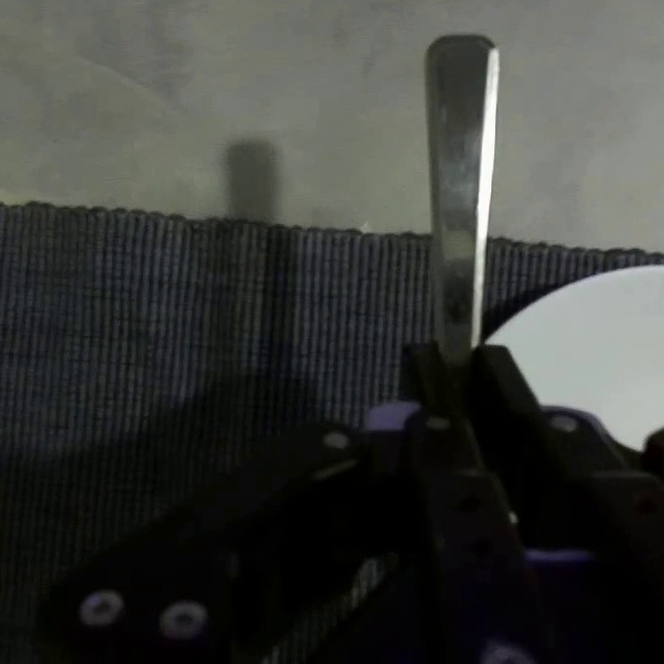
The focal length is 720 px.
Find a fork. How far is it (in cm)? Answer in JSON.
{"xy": [460, 183], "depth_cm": 16.3}
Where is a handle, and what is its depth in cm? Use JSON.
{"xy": [463, 105], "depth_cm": 16.2}
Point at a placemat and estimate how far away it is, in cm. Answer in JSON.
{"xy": [1, 310], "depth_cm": 21.8}
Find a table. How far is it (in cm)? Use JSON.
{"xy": [120, 65], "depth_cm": 22.4}
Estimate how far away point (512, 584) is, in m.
0.08
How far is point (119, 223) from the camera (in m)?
0.21
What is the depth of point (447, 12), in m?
0.22
